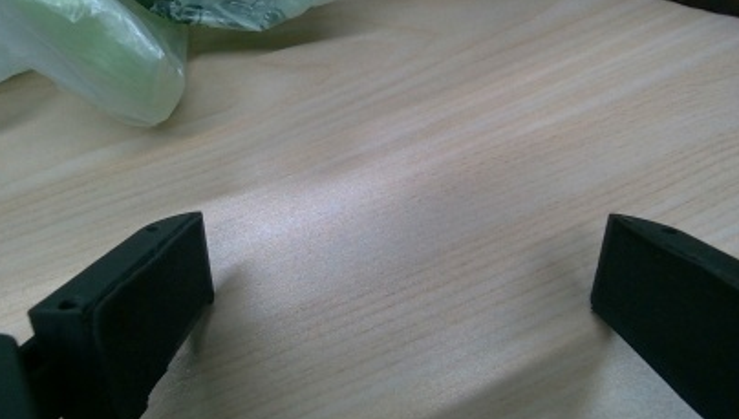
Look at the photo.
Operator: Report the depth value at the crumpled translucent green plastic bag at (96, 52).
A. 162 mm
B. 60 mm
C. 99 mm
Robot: C. 99 mm
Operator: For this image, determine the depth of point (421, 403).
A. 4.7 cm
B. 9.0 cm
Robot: B. 9.0 cm
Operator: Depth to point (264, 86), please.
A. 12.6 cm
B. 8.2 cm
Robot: A. 12.6 cm
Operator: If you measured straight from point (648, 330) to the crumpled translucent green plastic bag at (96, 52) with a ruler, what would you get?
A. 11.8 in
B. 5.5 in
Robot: B. 5.5 in
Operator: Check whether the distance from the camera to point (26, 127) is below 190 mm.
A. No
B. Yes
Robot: B. Yes
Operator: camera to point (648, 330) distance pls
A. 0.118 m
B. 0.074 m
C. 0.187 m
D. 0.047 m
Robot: B. 0.074 m
